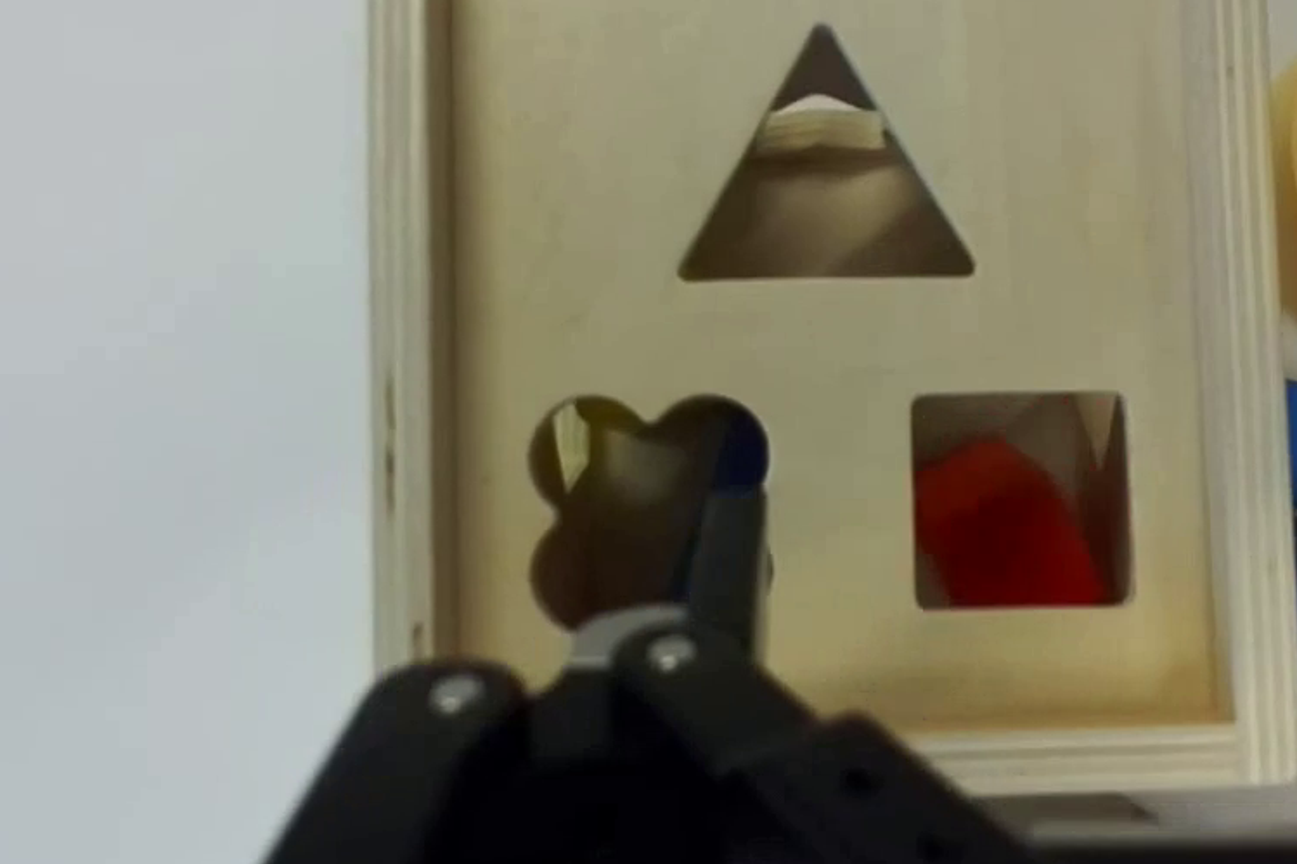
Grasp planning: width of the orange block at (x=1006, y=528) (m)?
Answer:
Around 0.026 meters, I'd say.
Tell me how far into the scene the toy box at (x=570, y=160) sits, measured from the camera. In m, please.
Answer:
0.207 meters, roughly.
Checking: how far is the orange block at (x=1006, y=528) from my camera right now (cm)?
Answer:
I'd say 21.0 centimeters.
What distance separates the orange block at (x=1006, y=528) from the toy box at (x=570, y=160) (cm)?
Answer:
roughly 9.4 centimeters
